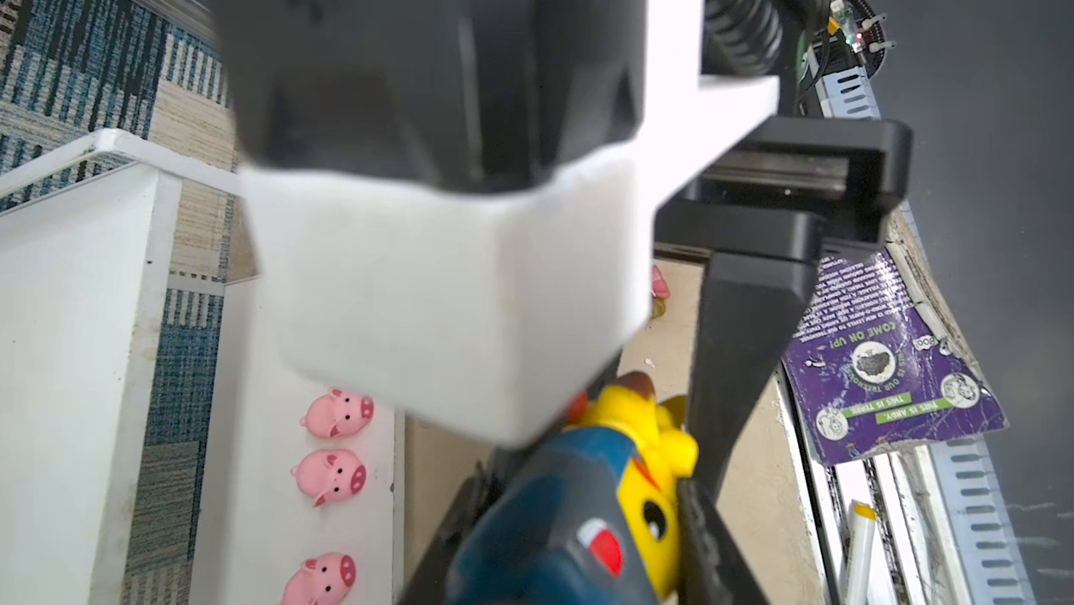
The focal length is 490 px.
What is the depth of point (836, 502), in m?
0.40
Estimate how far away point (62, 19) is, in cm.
60.8
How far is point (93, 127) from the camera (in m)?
0.62
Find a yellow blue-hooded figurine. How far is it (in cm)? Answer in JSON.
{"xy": [564, 571], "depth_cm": 7.4}
